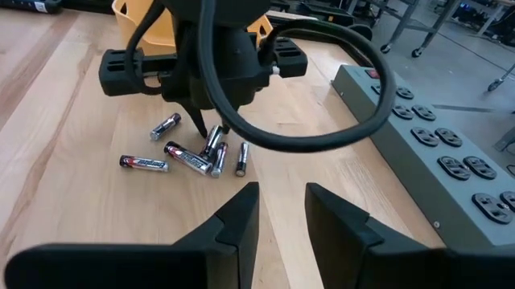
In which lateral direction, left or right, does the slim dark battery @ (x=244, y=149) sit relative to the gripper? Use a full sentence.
For alignment with the slim dark battery @ (x=244, y=149), the direction of travel is left.
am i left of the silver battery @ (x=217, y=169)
no
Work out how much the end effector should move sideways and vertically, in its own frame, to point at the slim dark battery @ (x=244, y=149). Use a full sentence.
The sideways and vertical offset from the gripper's axis to the slim dark battery @ (x=244, y=149) is 2.7 centimeters left and 4.5 centimeters down.
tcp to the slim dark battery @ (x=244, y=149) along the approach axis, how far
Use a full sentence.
The fingertips would draw level with the slim dark battery @ (x=244, y=149) after a forward move of 16.4 centimeters.
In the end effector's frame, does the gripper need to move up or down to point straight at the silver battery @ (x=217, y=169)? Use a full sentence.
For pointing at the silver battery @ (x=217, y=169), the required vertical shift in the tool frame is down.
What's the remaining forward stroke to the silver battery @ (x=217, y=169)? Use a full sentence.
The axial distance from the jaws to the silver battery @ (x=217, y=169) is 13.0 centimeters.
